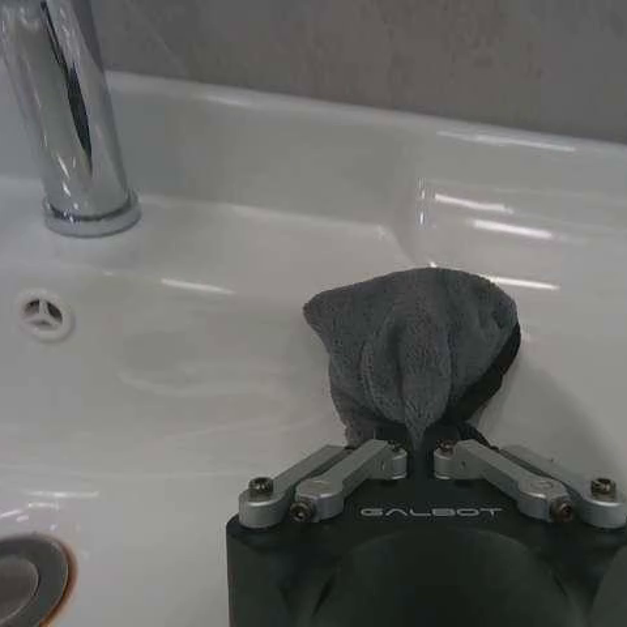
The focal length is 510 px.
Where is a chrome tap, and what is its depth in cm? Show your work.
Location: (47, 39)
Opposite edges: (25, 123), (110, 100)
Size in the image = √((110 − 25)² + (123 − 100)²) = 88 px
Actual size ≈ 4.0 cm
Distance from the camera = focal length × actual size ÷ size in the image = 510 × 4.0 ÷ 88 = 23.2 cm
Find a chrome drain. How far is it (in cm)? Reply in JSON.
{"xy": [21, 568], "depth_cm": 25.4}
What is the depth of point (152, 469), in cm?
27.3
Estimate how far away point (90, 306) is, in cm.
25.7
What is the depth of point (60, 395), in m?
0.27
